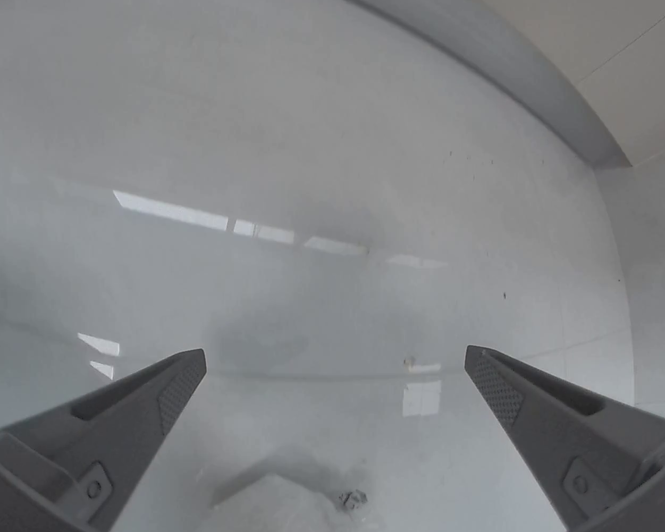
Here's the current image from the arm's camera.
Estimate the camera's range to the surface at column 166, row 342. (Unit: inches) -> In this image, the depth of the surface at column 166, row 342 is roughly 5.2 in.
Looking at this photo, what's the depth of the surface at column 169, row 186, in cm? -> The depth of the surface at column 169, row 186 is 14.5 cm.
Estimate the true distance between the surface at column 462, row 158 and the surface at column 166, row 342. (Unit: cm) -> A string stretched from the surface at column 462, row 158 to the surface at column 166, row 342 would measure 31.8 cm.
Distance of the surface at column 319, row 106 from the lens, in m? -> In this image, the depth of the surface at column 319, row 106 is roughly 0.206 m.
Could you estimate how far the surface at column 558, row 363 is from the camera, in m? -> The camera sees the surface at column 558, row 363 at a depth of 0.279 m.
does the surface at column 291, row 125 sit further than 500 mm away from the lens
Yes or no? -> No
